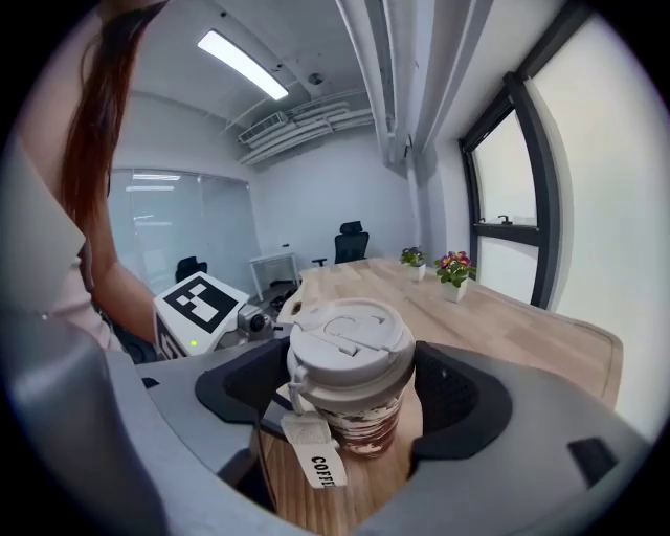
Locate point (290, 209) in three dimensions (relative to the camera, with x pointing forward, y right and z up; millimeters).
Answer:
(2961, -1029, 1116)

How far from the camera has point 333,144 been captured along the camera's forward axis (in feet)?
8.03

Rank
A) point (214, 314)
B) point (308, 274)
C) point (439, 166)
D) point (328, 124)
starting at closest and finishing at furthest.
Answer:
point (214, 314), point (308, 274), point (439, 166), point (328, 124)

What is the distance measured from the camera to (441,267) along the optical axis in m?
0.44

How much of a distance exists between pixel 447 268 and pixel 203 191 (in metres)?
3.26

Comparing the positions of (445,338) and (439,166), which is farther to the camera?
(439,166)

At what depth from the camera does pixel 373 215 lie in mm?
2568

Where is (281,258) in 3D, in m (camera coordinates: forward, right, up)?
(2.820, -1.136, 0.145)

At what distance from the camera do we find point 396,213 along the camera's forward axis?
96.65 inches

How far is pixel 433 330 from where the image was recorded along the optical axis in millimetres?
328

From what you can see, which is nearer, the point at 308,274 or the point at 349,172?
the point at 308,274

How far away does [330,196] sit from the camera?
8.819 feet

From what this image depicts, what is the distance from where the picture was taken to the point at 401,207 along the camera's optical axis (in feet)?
7.92

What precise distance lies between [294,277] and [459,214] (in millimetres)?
2898

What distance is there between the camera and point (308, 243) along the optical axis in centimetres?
301.7

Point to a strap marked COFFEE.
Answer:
(314, 461)

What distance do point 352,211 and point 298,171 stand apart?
136.1cm

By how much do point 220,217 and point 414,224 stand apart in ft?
10.48
